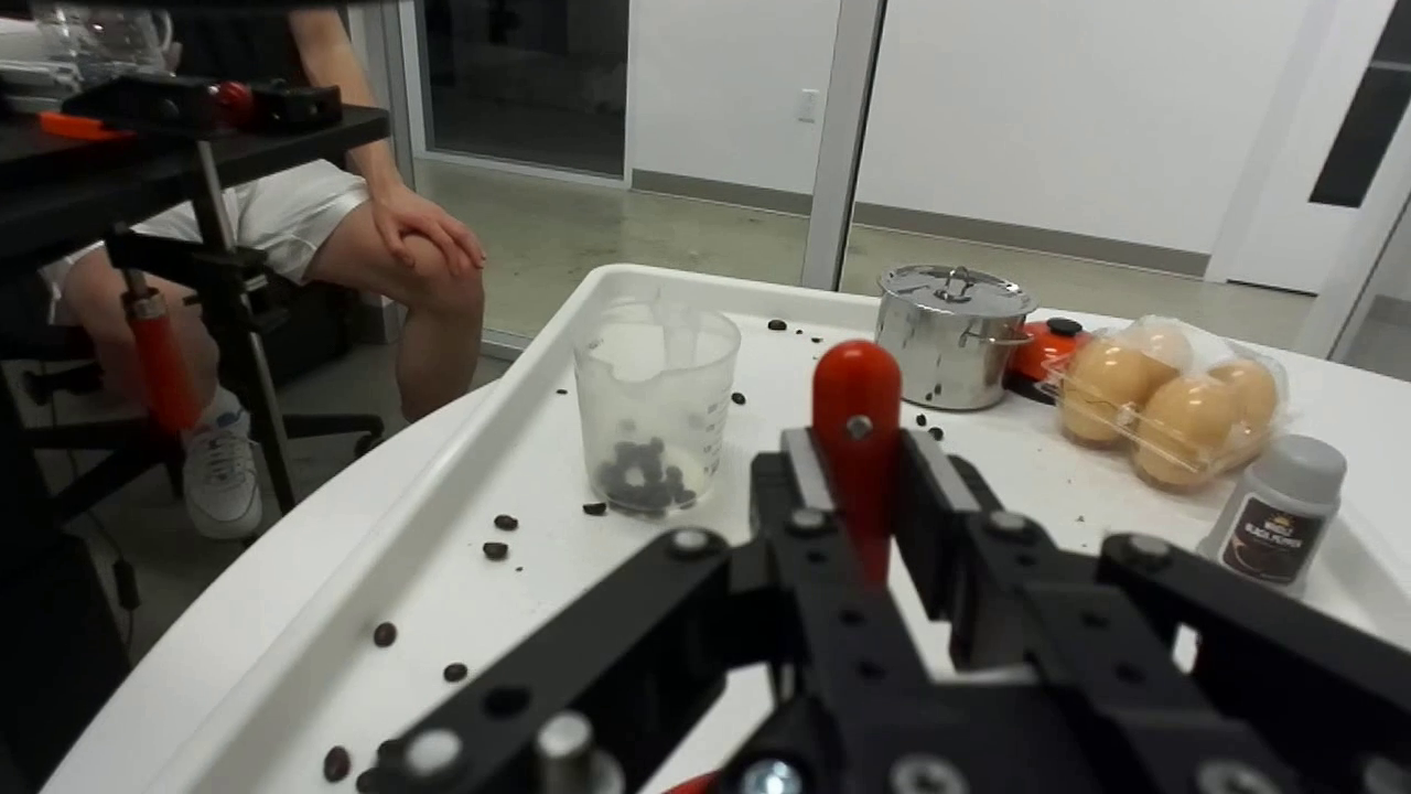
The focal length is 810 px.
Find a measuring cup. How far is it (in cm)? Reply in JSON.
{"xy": [648, 444], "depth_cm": 37.1}
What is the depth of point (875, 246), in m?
2.849
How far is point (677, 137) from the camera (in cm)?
303.9
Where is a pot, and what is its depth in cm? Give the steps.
Position in the image: (952, 312)
Opposite edges: (877, 334), (1027, 342)
Size in pixels = sqrt((1027 - 877)^2 + (342 - 334)^2) = 150 px
Actual size: about 9.2 cm
Depth = focal length * actual size / size in pixels = 810 * 9.2 / 150 = 49.7 cm
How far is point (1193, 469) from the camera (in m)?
0.421
